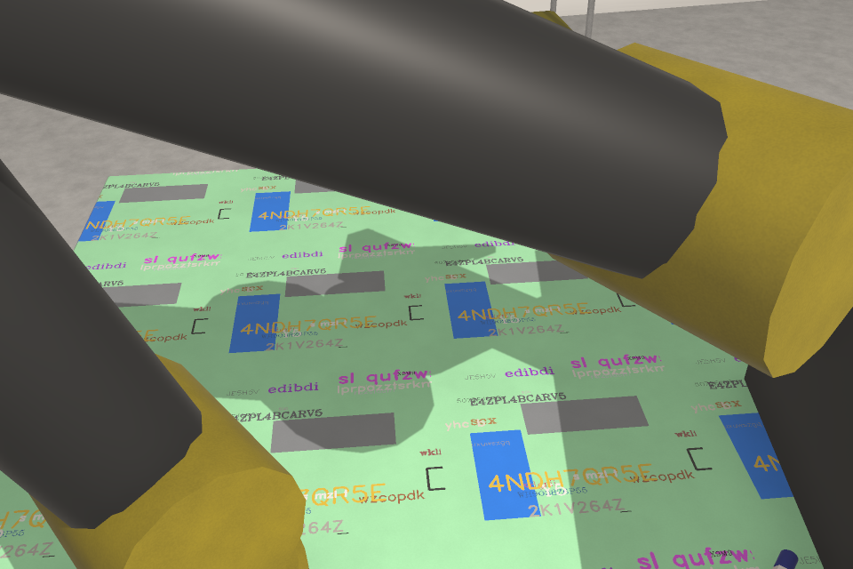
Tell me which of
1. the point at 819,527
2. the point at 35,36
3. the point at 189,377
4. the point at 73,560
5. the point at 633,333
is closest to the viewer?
the point at 35,36

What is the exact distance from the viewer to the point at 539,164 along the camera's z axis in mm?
209

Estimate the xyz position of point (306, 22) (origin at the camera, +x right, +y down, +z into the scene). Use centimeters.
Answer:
(-2.6, -5.6, 17.8)

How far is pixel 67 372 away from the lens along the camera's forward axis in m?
0.25

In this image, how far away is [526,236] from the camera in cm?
23.1

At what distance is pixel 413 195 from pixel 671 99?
3.07 inches

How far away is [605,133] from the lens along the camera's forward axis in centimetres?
21.3

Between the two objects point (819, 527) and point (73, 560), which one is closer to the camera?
point (73, 560)

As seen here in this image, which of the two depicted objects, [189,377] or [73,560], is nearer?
[73,560]

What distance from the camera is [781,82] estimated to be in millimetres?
3021

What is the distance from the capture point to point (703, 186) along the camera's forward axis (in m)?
0.23

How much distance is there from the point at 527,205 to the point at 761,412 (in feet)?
1.13

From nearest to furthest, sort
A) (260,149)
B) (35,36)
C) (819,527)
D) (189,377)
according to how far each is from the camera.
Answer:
1. (35,36)
2. (260,149)
3. (189,377)
4. (819,527)

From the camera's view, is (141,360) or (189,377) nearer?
(141,360)

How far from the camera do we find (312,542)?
431 mm

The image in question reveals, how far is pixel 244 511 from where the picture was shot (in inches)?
12.20

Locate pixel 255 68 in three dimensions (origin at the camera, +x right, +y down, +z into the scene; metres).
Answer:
(-0.037, -0.046, 0.178)

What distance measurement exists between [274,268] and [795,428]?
1.241 feet

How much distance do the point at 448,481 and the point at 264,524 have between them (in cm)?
16.1

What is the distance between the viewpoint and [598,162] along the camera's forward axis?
0.705ft

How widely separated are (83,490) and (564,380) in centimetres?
32.3

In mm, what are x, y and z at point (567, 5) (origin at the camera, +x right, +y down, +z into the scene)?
(617, -1220, 3622)

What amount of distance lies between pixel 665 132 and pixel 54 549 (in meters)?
0.38
